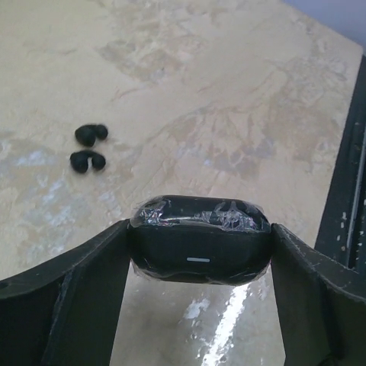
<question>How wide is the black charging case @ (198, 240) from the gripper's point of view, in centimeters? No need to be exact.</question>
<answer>4 centimeters</answer>
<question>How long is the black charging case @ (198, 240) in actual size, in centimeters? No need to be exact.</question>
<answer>6 centimeters</answer>
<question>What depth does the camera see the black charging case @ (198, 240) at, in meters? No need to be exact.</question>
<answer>0.13 meters</answer>
